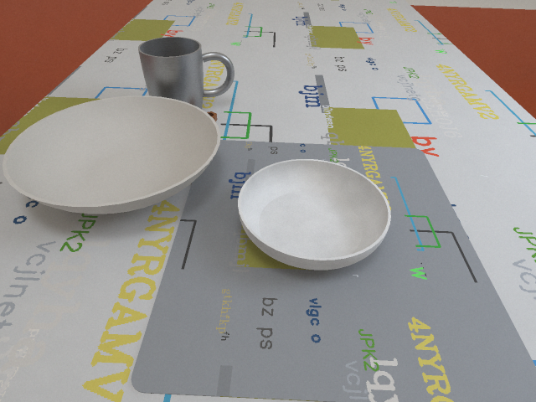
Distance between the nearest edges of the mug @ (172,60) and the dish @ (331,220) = 16.8 centimetres
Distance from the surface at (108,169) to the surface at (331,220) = 23.0 centimetres
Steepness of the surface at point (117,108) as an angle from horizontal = 56 deg
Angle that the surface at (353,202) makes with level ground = 38 deg
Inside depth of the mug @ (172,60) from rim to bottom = 7.6 centimetres
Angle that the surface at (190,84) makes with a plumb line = 3 deg
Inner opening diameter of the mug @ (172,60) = 6.9 centimetres
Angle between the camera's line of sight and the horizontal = 41 deg
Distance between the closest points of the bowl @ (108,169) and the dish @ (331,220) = 3.6 centimetres
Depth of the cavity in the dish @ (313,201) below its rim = 2.6 centimetres
